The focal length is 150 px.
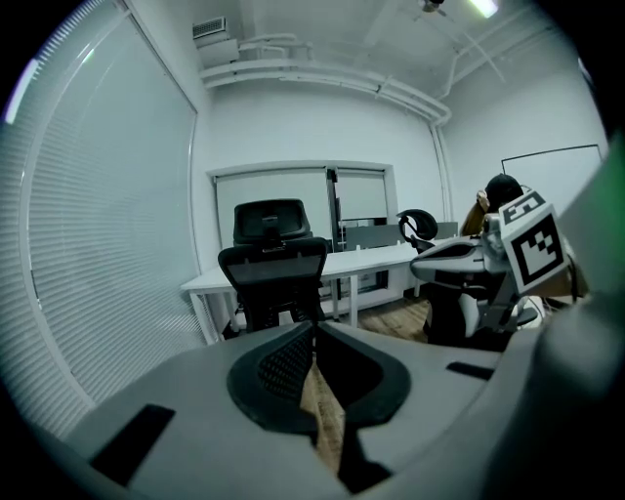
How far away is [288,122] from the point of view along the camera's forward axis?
1.42 meters

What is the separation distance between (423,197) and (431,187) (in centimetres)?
28.9

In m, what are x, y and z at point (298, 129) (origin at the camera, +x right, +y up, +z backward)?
(-0.169, 1.415, -1.447)

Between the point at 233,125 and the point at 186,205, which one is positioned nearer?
the point at 186,205

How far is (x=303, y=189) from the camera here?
5.550 feet

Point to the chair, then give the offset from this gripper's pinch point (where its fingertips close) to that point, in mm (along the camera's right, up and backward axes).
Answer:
(273, 273), offset (-196, -65, -587)

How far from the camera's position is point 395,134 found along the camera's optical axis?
5.443 ft

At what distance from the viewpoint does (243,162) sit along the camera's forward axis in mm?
1383

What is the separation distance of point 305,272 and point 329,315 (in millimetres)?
1211

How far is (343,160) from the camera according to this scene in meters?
1.58

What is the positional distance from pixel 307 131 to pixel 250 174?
844 mm

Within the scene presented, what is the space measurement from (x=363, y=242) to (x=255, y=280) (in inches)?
51.01

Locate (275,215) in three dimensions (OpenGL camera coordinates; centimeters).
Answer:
(-14.7, 13.7, -56.9)

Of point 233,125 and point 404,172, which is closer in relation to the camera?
point 233,125

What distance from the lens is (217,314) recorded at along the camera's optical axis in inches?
54.27

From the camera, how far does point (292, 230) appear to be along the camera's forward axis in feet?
2.11

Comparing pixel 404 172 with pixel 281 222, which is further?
pixel 404 172

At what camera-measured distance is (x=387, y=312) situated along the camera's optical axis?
1.64 m
